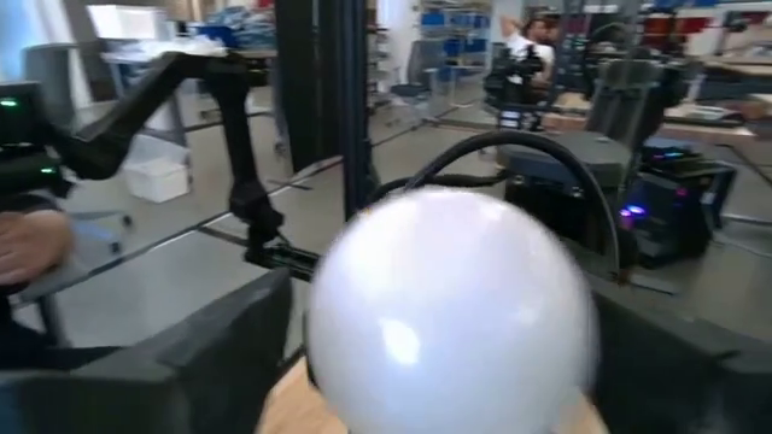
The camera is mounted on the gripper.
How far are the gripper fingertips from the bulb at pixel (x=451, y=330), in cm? I estimate 3.7 centimetres.
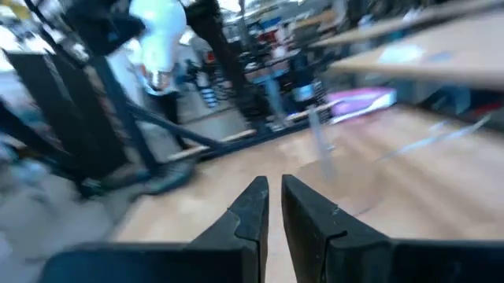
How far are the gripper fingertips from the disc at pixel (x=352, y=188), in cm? I estimate 35.3 centimetres.
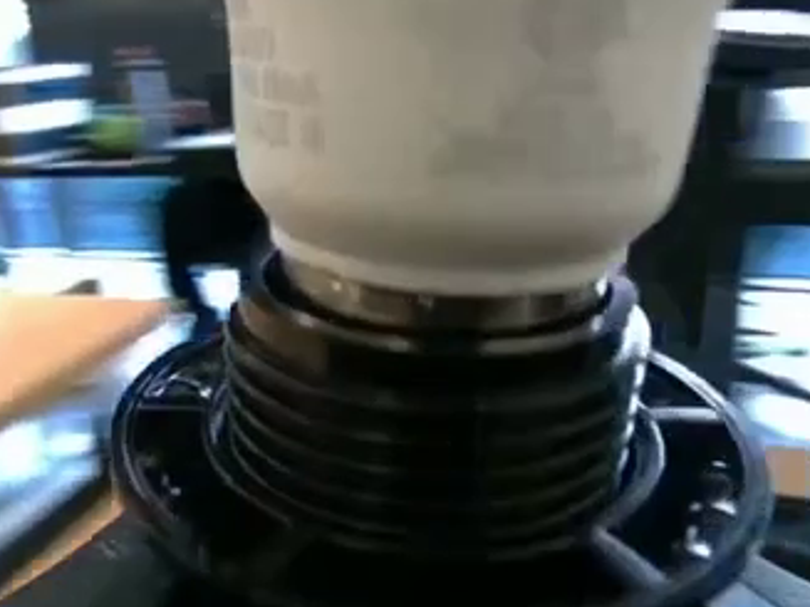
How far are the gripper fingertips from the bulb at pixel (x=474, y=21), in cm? I estimate 6.9 centimetres.
